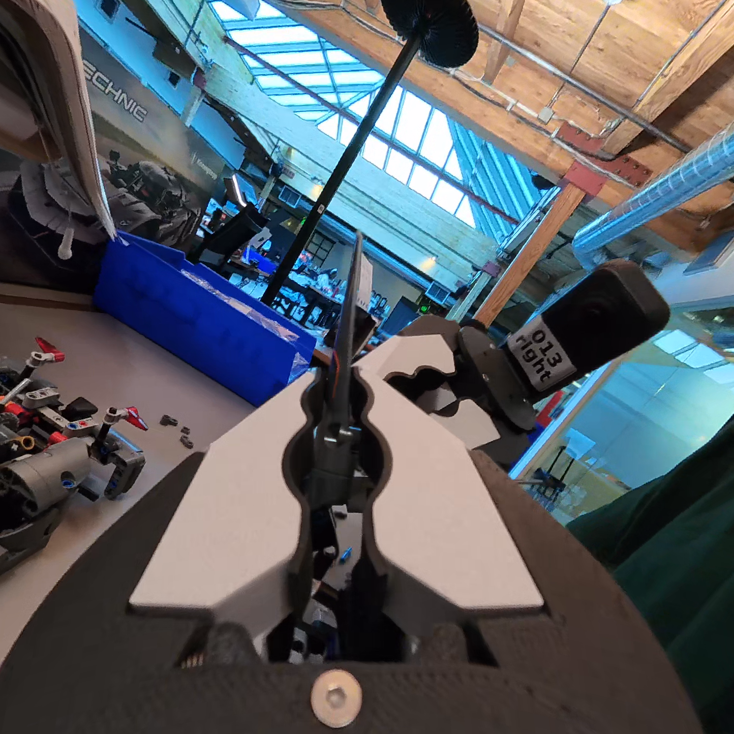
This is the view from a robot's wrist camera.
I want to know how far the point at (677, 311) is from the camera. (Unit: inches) about 154.7 inches
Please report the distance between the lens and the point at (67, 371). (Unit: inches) about 13.9 inches
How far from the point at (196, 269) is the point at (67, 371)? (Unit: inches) about 15.9 inches
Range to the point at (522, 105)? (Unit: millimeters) about 4173 millimeters
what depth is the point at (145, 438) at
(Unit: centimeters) about 33.2 centimeters
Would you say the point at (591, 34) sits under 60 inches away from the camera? no
